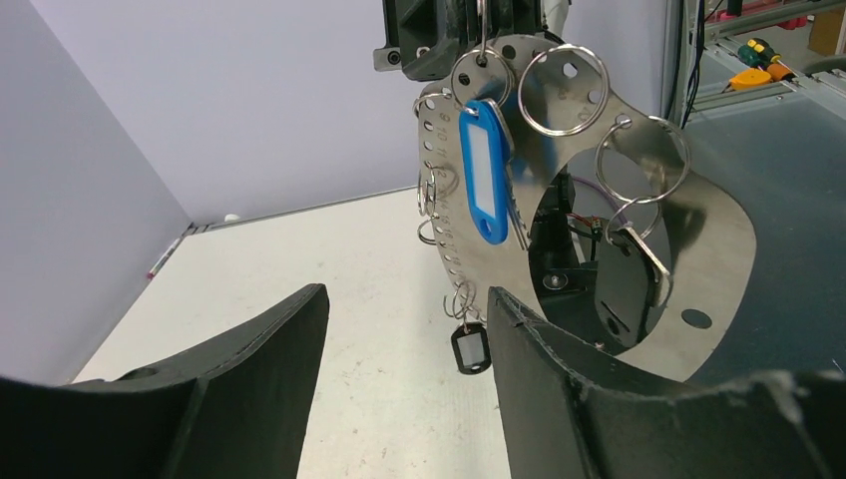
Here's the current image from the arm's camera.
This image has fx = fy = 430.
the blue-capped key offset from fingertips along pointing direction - 0.02 m.
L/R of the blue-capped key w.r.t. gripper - Right.
